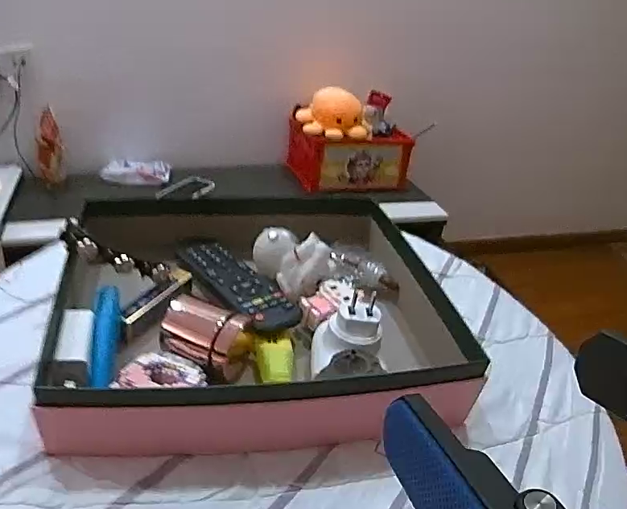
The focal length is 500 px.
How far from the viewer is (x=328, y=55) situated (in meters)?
1.402

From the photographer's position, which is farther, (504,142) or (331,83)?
(504,142)

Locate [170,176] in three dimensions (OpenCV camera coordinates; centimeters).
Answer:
(-39.1, -21.8, 132.1)

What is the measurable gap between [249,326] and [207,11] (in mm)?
1139

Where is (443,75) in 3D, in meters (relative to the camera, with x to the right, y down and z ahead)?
(0.469, -0.590, 1.575)

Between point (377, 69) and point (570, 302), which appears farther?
point (570, 302)

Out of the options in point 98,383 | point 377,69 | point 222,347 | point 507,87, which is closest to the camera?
point 98,383

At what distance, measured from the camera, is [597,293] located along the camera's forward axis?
1967 mm

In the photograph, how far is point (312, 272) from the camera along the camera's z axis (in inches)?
15.65

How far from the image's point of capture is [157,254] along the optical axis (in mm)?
437

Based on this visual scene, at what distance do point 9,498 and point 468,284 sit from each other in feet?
1.409

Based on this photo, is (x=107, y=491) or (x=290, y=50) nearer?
(x=107, y=491)

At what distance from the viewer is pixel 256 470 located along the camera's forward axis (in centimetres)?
27.4

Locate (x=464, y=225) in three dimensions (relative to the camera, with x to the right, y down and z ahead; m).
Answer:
(0.620, -0.113, 1.949)

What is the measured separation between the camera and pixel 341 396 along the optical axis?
27.9 centimetres

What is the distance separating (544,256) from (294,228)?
2026 mm

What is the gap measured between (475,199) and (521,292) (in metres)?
0.408

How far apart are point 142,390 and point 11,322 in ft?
0.568

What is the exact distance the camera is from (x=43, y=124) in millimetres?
1101

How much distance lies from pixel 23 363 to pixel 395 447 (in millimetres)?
296

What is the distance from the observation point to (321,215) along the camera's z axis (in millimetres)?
478

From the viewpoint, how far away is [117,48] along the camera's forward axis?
116.9 cm

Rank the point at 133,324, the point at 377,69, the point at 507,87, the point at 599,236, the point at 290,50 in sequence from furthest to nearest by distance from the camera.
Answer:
1. the point at 599,236
2. the point at 507,87
3. the point at 377,69
4. the point at 290,50
5. the point at 133,324
